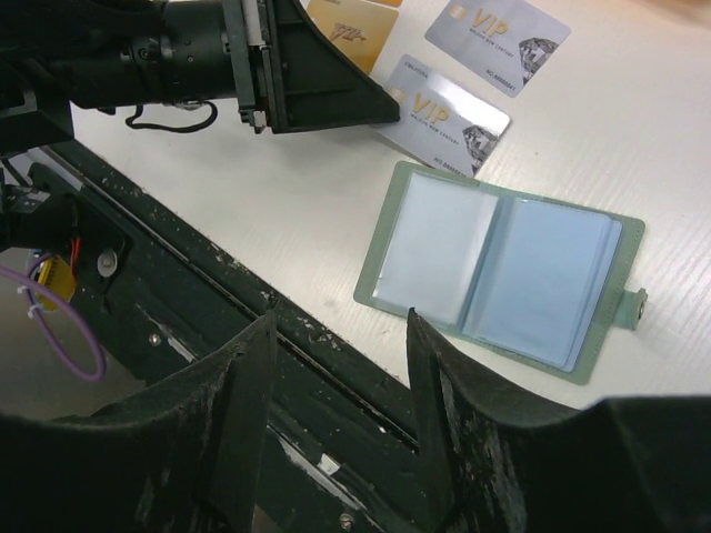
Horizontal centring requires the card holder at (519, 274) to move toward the left.
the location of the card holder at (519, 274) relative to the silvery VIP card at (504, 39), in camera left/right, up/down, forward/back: 2 mm to the right, 160 mm down and 20 mm back
